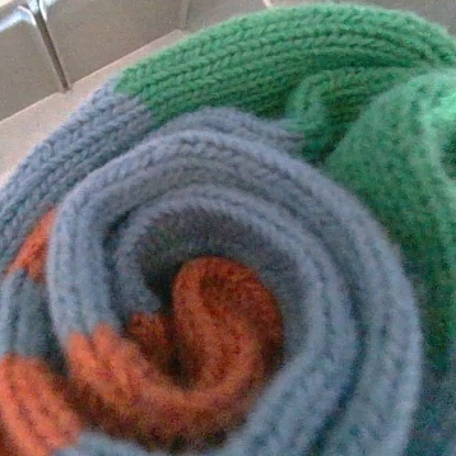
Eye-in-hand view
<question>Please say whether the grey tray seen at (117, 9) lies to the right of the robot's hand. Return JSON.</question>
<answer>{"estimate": false}</answer>
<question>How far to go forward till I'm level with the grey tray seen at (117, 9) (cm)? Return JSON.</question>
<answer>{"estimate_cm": 11.7}</answer>
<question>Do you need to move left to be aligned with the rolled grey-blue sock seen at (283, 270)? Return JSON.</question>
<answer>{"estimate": false}</answer>
